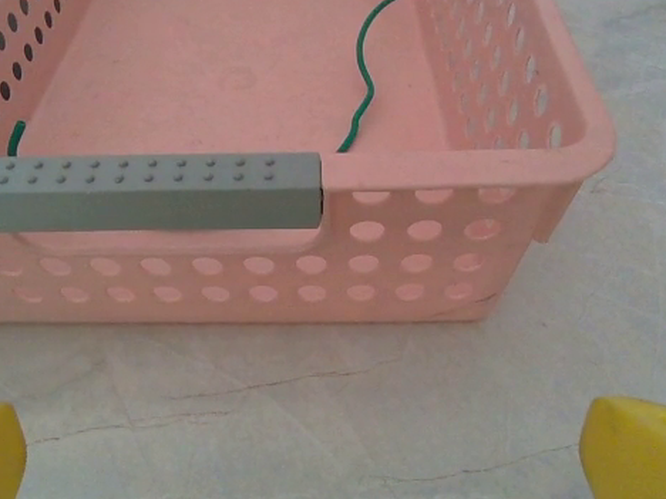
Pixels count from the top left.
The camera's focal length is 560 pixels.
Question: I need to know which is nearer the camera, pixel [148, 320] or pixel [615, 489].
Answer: pixel [615, 489]

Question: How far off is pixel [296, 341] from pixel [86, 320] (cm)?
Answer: 7.0

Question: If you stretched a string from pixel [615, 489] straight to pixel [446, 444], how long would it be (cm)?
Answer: 7.9

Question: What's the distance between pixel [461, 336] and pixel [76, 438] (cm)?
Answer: 12.5

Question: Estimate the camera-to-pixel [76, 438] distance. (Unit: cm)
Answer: 16.5

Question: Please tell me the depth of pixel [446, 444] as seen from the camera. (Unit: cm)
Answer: 16.7

